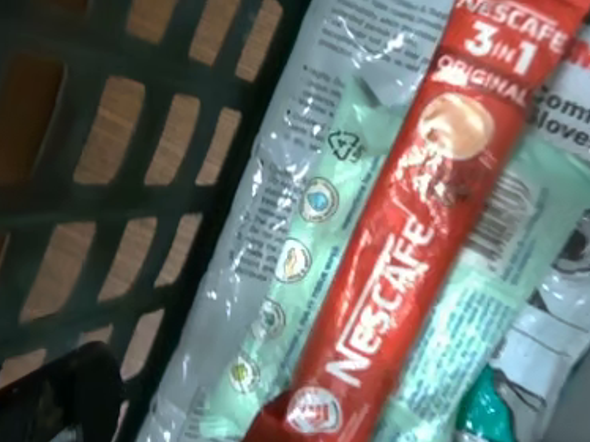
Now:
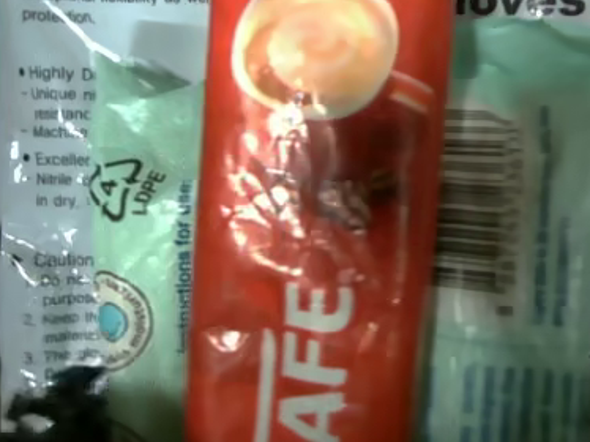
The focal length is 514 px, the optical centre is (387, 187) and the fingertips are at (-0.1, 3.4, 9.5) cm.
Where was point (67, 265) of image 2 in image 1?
[283, 175]
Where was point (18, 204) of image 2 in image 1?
[274, 134]
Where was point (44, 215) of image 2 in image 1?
[286, 144]
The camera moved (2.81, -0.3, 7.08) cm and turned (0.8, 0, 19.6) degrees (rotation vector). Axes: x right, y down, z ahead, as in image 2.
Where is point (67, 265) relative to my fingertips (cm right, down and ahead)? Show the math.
In image 1: (283, 175)
Lens distortion: small
Without the rotation = (283, 175) rotated by (-0.8, 0, -19.6) degrees = (286, 218)
Disparity in x = 286 - 67 = 219 px
Pixels from centre = 286 - 387 = -101 px
Depth = (focal length × move right - pixels from centre × move ahead) / disparity = (514 × 2.81 - (-101) × 7.08) / 219 = (1444.34 - (-715.08)) / 219 = 2159.42 / 219 = 9.9 cm
Right of the camera = (x - centre x) × depth / focal length = (67 - 387) × 9.9 / 514 = -6.2 cm
Down from the camera = (y - centre y) × depth / focal length = (265 - 187) × 9.9 / 514 = 1.5 cm
From the fingertips = (right, down, depth) - fingertips = (-6.2, 1.5, 9.9) - (-0.1, 3.4, 9.5) = (-6.1, -1.9, 0.4) cm
Would closing now pinch that exact spot? no
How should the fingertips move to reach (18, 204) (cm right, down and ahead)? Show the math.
In image 1: (274, 134)
Lens distortion: small
Without the rotation = (274, 134) rotated by (-0.8, 0, -19.6) degrees = (264, 182)
Disparity in x = 264 - 18 = 246 px
Pixels from centre = 264 - 387 = -123 px
Depth = (focal length × move right - pixels from centre × move ahead) / disparity = (514 × 2.81 - (-123) × 7.08) / 246 = (1444.34 - (-870.84)) / 246 = 2315.18 / 246 = 9.4 cm
Right of the camera = (x - centre x) × depth / focal length = (18 - 387) × 9.4 / 514 = -6.7 cm
Down from the camera = (y - centre y) × depth / focal length = (204 - 187) × 9.4 / 514 = 0.3 cm
From the fingertips = (right, down, depth) - fingertips = (-6.7, 0.3, 9.4) - (-0.1, 3.4, 9.5) = (-6.6, -3.1, -0.1) cm
Would closing now pinch that exact spot? no
